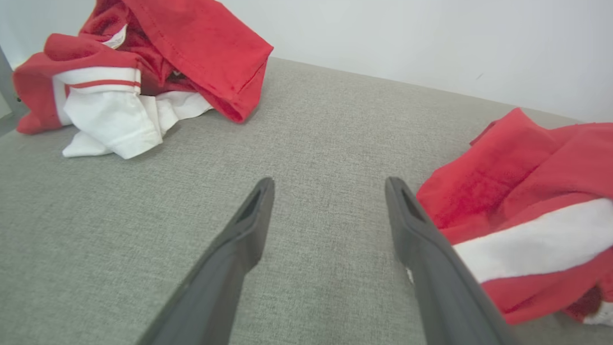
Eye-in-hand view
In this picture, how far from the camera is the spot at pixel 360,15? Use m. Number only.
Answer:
0.563
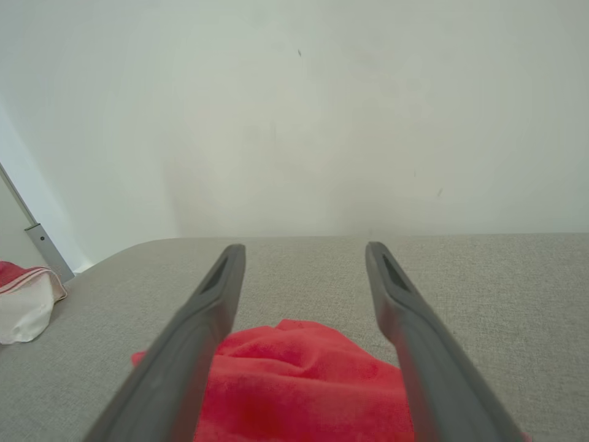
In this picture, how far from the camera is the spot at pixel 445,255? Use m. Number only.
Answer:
0.278
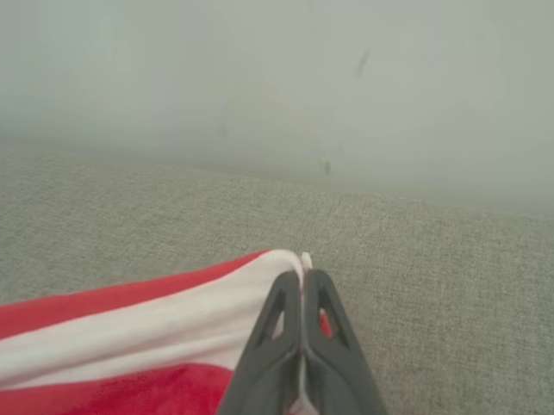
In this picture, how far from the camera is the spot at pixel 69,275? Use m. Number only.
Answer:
0.169
